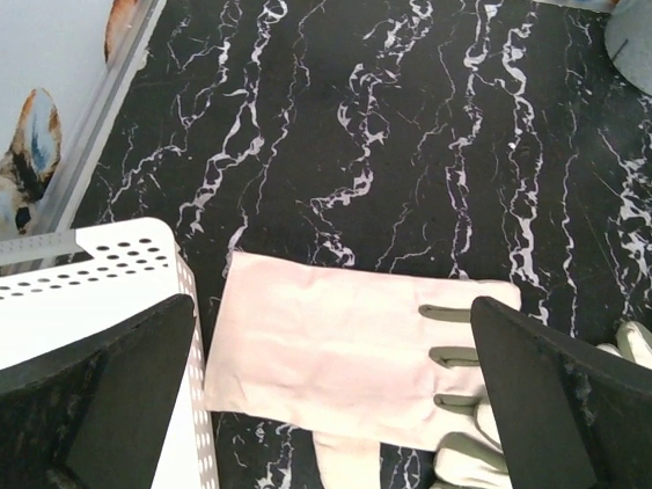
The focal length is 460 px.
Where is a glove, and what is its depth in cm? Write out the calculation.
Position in the image: (321, 349)
Edges: (206, 372), (475, 403)
Size in pixels = √((475 - 206)² + (403 - 372)²) = 271 px
Actual size ≈ 20.1 cm
Distance from the camera = focal length × actual size / size in pixels = 460 × 20.1 / 271 = 34.1 cm
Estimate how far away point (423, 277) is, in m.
0.376
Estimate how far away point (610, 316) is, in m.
0.375
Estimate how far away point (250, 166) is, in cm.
42.0
